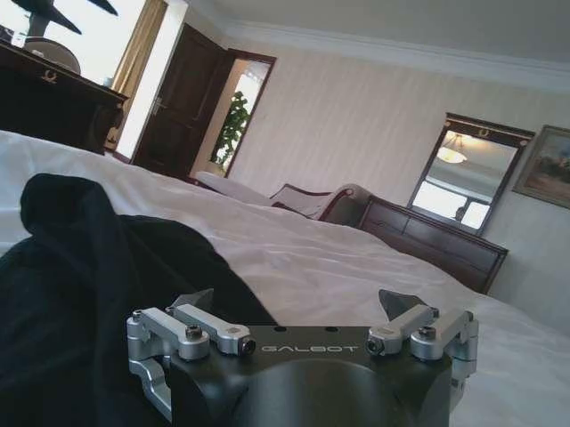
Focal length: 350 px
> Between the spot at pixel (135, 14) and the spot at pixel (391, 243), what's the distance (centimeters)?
It's about 391cm.
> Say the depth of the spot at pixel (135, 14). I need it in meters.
4.10m, roughly.
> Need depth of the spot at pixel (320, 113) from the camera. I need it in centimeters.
Roughly 409cm.
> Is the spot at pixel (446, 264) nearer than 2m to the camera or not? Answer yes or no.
no
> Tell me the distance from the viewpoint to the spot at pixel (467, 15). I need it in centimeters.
Around 279cm.
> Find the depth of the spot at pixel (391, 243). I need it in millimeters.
Roughly 3014mm.
